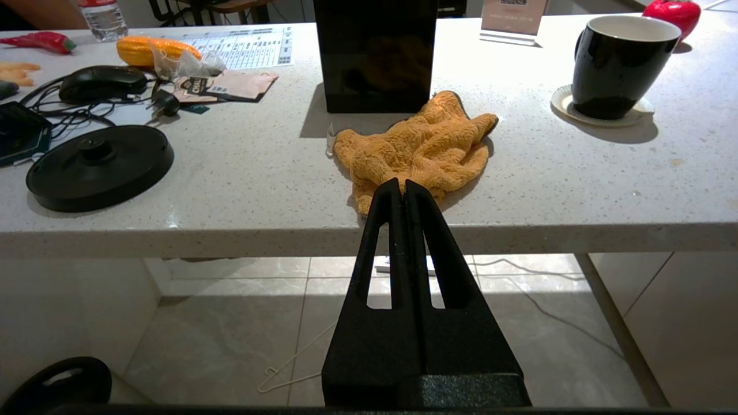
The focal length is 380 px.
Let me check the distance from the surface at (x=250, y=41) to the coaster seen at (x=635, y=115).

622mm.

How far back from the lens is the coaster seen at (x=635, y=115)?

454mm.

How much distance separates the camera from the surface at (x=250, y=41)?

682mm.

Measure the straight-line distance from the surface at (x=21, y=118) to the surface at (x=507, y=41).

673mm.

